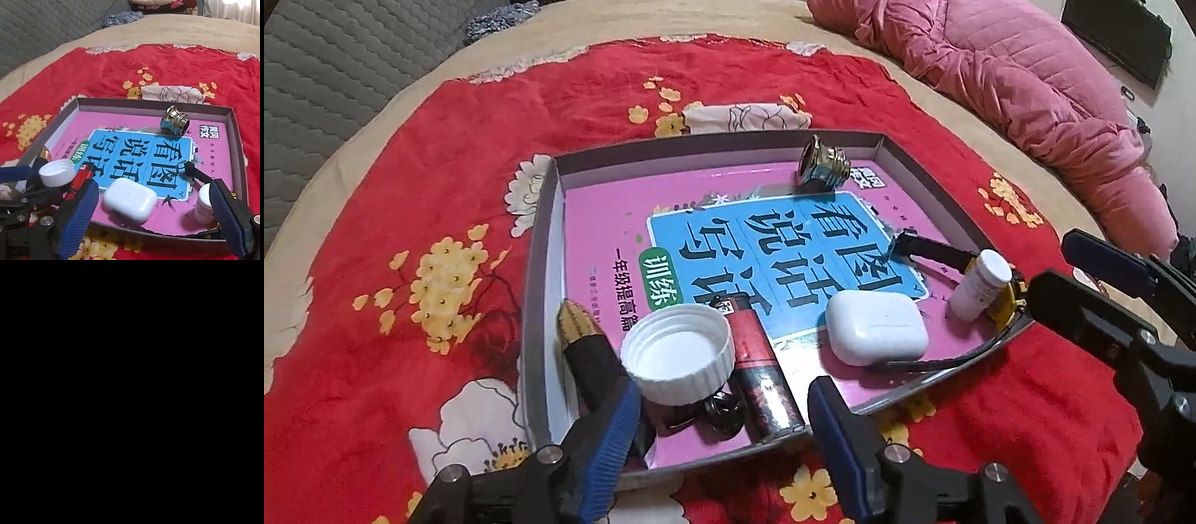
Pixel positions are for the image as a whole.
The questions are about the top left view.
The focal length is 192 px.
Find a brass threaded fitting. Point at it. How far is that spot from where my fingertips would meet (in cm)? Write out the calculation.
Where the fingertips would meet: pixel (156, 184), depth ~ 12.9 cm
Brass threaded fitting: pixel (174, 120), depth ~ 28.3 cm
Forward = object depth - fingertip depth = 28.3 - 12.9 = 15.4 cm
Right of the fingertips ~ 2.7 cm
Down from the fingertips ~ -5.3 cm
Straight-line distance = sqrt(forward**2 + right**2 + down**2) = sqrt(15.4**2 + 2.7**2 + (-5.3)**2) = 16.5 cm
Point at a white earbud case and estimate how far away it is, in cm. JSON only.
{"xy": [130, 199], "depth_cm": 19.5}
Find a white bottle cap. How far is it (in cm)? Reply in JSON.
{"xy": [56, 173], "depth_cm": 21.1}
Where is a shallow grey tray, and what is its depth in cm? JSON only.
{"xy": [238, 142], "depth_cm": 24.8}
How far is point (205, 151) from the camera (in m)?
0.272
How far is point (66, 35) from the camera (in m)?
0.928
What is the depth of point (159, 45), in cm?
66.4
